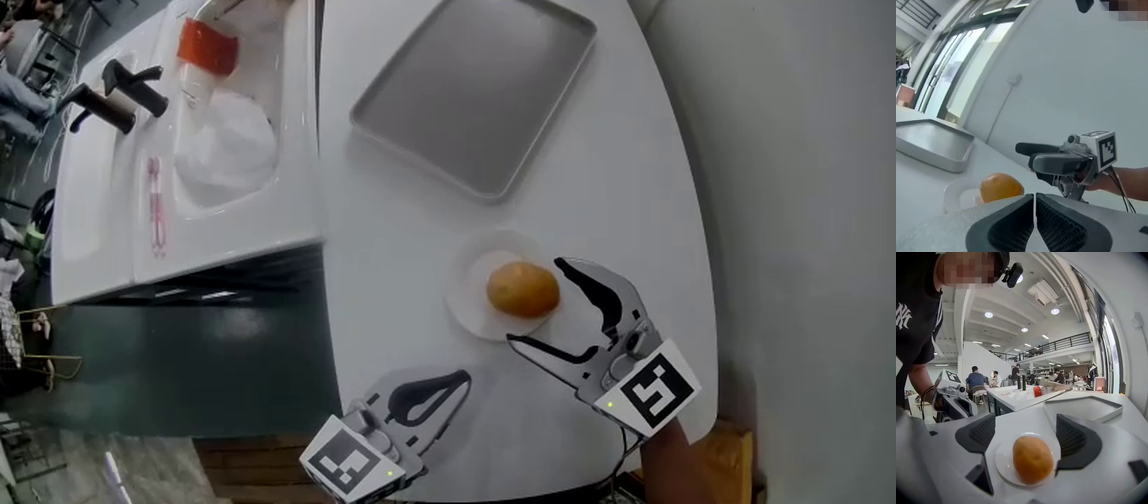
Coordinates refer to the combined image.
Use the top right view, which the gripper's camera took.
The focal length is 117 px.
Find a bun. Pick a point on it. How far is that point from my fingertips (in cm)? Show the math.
Where the fingertips would meet: pixel (1037, 189), depth ≈ 11.0 cm
Bun: pixel (1001, 188), depth ≈ 19.8 cm
Ahead = object depth - fingertip depth = 19.8 - 11.0 = 8.8 cm
Right of the fingertips ≈ -5.7 cm
Down from the fingertips ≈ 4.2 cm
Straight-line distance = √(ahead² + right² + down²) = √(8.8² + (-5.7)² + 4.2²) = 11.3 cm
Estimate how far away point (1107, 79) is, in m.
0.632
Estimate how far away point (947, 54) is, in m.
1.863
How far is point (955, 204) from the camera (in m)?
0.173
